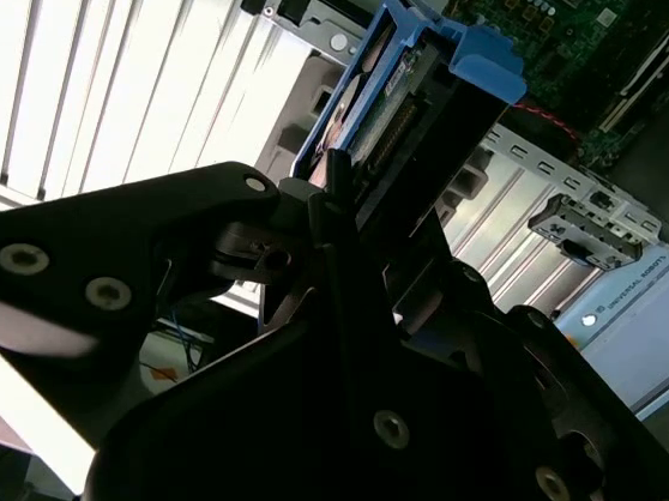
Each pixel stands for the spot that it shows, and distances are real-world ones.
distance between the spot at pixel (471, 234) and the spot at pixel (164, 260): 47.5 cm
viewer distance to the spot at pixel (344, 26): 26.0 cm
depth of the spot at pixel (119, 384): 7.1 cm
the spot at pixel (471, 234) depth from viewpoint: 52.7 cm
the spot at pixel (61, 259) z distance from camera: 7.2 cm
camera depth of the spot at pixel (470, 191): 45.2 cm
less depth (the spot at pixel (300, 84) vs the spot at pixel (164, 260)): The spot at pixel (164, 260)
